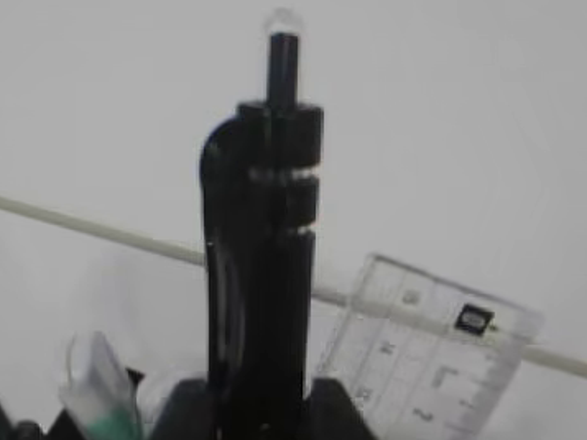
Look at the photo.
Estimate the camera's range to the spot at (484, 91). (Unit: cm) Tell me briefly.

I'd say 35.1 centimetres.

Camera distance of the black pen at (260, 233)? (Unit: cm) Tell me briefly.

It's roughly 10.7 centimetres from the lens.

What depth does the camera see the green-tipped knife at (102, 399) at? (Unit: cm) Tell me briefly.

It's about 14.4 centimetres away.

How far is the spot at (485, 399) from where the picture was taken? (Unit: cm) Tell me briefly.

Around 12.6 centimetres.

